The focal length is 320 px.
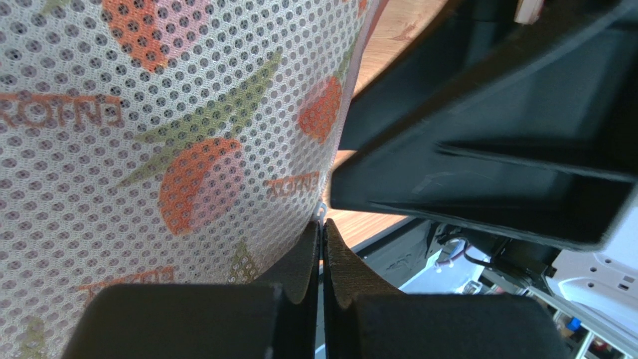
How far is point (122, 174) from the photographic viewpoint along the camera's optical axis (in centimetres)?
9.9

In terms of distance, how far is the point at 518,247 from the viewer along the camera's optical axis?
1.404 ft

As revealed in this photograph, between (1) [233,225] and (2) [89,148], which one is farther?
(1) [233,225]

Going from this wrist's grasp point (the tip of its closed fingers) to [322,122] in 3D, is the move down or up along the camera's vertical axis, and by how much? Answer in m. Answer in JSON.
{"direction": "up", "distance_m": 0.041}

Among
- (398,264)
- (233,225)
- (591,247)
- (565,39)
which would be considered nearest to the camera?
(565,39)

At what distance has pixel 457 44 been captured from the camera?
0.421 feet

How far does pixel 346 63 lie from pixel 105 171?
8.6cm

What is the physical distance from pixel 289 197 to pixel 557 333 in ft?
0.330

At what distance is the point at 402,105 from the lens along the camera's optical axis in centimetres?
13.9

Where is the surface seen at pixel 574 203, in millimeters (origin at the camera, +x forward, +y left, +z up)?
(101, -79, -7)

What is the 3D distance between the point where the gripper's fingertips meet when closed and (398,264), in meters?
0.316

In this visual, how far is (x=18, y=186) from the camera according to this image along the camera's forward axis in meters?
0.087

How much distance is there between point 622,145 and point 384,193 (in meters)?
0.065

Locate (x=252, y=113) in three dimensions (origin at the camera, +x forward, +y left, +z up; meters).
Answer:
(0.108, 0.024, 0.023)

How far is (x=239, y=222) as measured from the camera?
0.122 metres

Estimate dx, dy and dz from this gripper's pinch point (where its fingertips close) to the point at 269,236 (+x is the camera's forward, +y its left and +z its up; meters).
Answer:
(-0.022, 0.021, -0.002)

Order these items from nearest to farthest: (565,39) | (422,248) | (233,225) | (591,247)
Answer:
(565,39), (591,247), (233,225), (422,248)

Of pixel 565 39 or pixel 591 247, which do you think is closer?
pixel 565 39

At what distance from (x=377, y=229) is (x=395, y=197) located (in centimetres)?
25.4

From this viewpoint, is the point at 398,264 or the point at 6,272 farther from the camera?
the point at 398,264

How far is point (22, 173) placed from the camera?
8.6cm

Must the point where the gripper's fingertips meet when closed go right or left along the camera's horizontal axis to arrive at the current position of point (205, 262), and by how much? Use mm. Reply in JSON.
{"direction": "left", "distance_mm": 44}

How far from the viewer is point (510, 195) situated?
0.103 meters

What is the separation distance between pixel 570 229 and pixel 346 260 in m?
0.070

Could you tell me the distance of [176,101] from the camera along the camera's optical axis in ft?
0.318

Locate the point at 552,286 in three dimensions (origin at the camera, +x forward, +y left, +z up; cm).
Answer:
(38.6, -27.6, -12.5)
